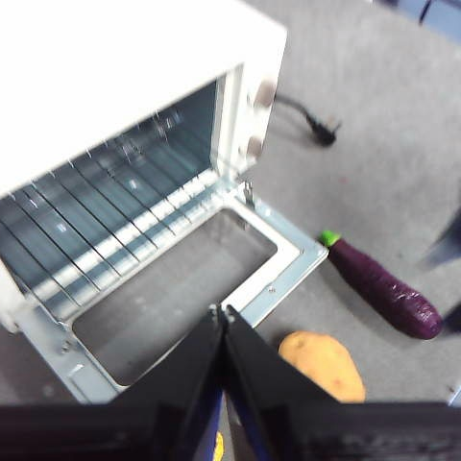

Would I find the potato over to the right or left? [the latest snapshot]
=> Right.
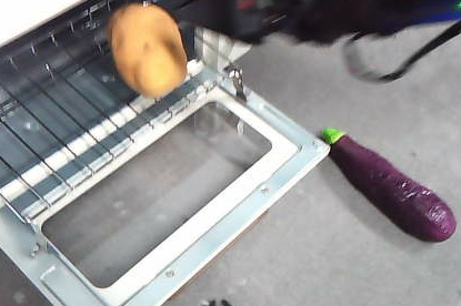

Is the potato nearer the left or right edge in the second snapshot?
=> Left.
